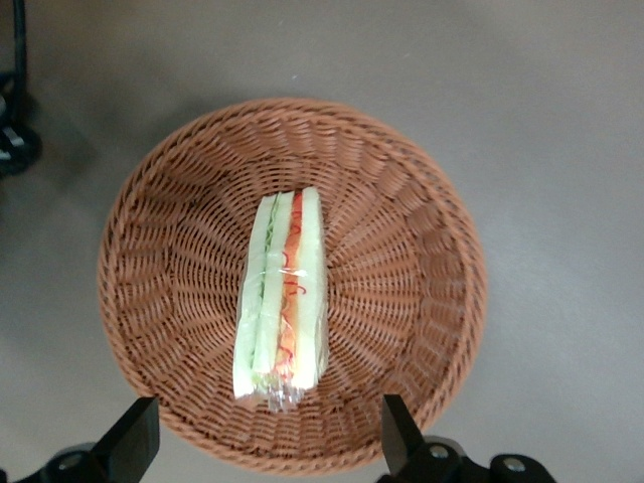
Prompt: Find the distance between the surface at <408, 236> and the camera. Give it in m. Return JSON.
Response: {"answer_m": 0.321}

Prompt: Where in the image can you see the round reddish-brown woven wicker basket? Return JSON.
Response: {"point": [403, 211]}

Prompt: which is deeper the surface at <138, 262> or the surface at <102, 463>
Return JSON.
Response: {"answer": "surface at <138, 262>"}

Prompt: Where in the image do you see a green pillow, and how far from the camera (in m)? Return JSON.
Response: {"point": null, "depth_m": null}

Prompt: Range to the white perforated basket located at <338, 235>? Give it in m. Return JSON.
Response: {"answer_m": null}

